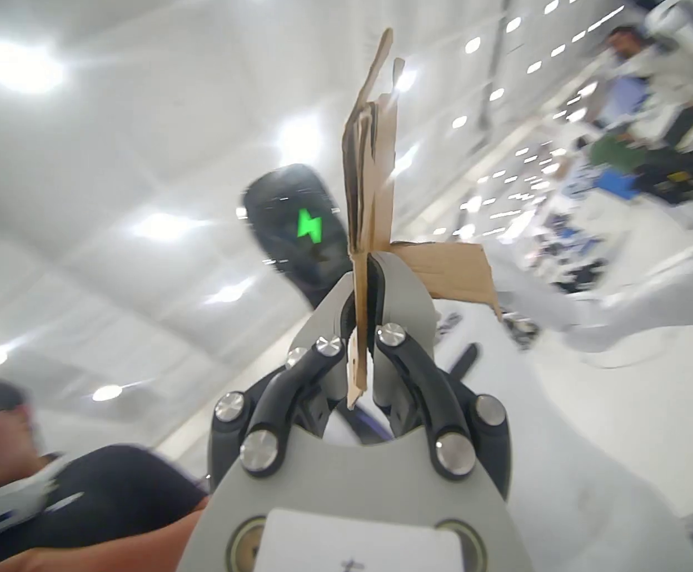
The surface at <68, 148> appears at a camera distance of 1.94 m.
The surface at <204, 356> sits 3.69 m from the camera.
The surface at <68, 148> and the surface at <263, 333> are 2.88 m apart.
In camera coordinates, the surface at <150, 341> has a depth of 3.26 m.
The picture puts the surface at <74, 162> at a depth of 2.02 m.
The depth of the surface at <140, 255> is 2.79 m.
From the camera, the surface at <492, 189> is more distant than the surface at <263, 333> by 1.20 m.
